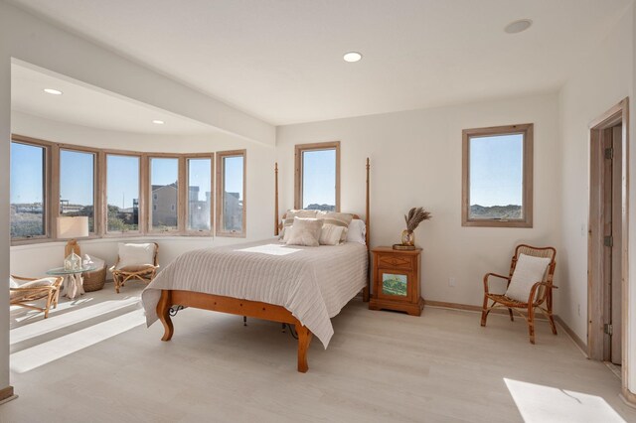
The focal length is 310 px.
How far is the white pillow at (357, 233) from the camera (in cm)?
449.6
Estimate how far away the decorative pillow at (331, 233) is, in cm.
411.3
